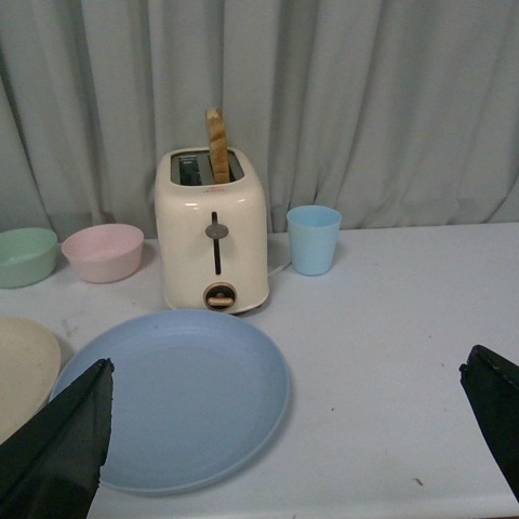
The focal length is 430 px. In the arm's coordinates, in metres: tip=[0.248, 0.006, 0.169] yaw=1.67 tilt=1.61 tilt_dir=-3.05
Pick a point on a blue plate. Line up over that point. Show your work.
Blue plate: at (181, 396)
Going straight down, the gripper lands: below the image
Gap right in the image ≈ -0.071 m
Gap up in the image ≈ 0.242 m
Image right, in the arm's axes = (cos(yaw), sin(yaw)) = (cos(1.67), sin(1.67)) = (-0.099, 0.995)
Image up, in the arm's axes = (-sin(yaw), cos(yaw)) = (-0.995, -0.099)
Move = gap right × image right + gap up × image up = -0.071 × (-0.099, 0.995) + 0.242 × (-0.995, -0.099) = (-0.234, -0.095) m
Goal = tip + move = (0.248, 0.006) + (-0.234, -0.095) = (0.014, -0.089) m
Distance to move = √((-0.234)² + (-0.095)²) = 0.253 m
Lined up to begin with (within 0.02 m)? 0.253 ≥ 0.02, so no
